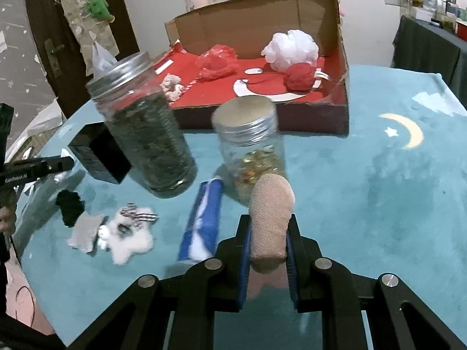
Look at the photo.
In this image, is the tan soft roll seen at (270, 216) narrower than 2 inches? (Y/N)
Y

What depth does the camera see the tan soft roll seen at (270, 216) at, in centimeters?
10 centimeters

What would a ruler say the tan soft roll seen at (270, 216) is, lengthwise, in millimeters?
55 millimeters

